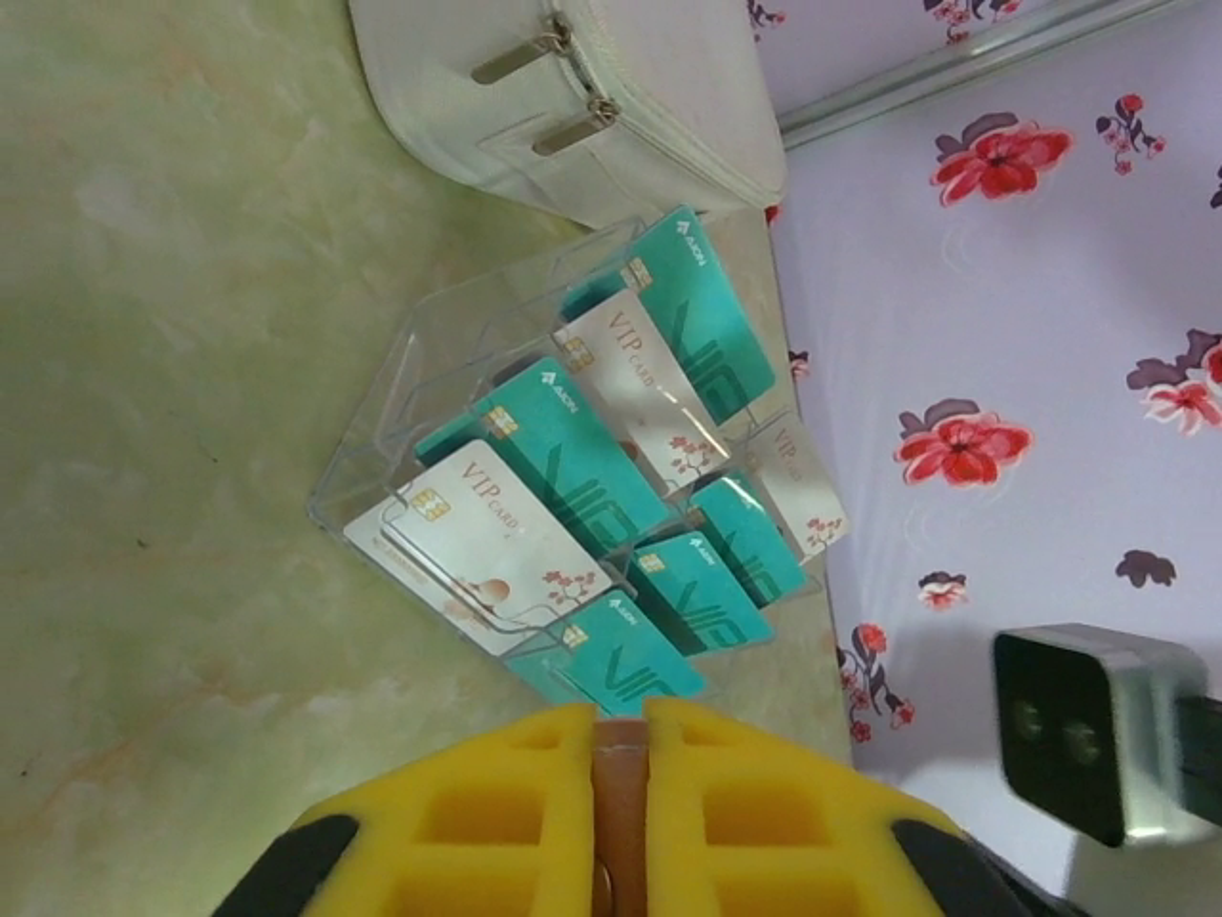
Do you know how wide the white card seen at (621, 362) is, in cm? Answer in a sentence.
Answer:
The white card seen at (621, 362) measures 3.2 cm across.
